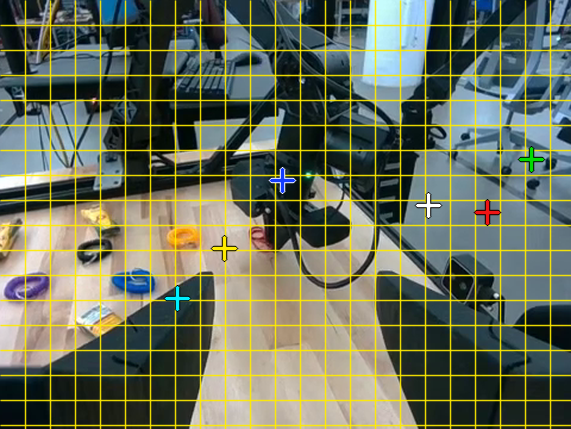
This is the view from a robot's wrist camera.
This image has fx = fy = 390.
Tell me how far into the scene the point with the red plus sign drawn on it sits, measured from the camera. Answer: 2.263 metres.
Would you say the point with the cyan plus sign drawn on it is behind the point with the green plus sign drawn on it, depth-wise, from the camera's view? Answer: No.
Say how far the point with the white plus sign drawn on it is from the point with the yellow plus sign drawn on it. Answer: 2.002 metres.
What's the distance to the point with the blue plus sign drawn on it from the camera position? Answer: 0.474 metres.
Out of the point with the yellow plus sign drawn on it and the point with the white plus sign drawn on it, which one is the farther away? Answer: The point with the white plus sign drawn on it.
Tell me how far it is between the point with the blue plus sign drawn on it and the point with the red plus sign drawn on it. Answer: 2.128 metres.
